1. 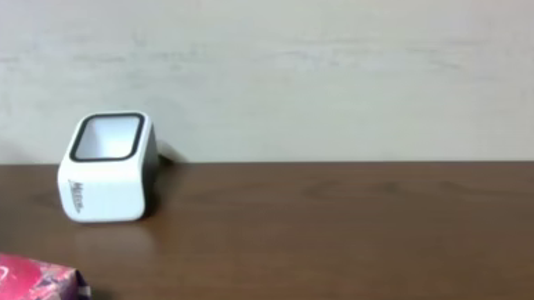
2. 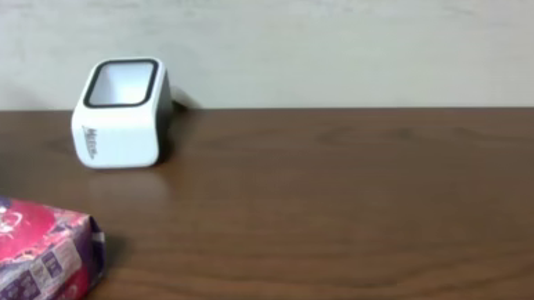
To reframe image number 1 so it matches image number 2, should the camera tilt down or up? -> down
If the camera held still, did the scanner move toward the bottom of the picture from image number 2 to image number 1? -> yes
